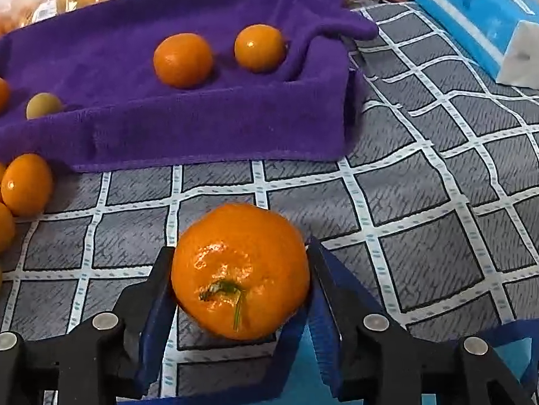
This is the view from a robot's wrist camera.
Imagine someone sliding the orange mandarin over to the blue tissue pack. Right or left, in the image?
right
The orange mandarin is where the blue tissue pack needs to go. Does it have to move closer to the camera or farther from the camera?
closer
Would the orange mandarin turn out too wide for fingers spreading to 3 inches?
no
In the photo, compared with the orange mandarin, is the blue tissue pack down or up?
up
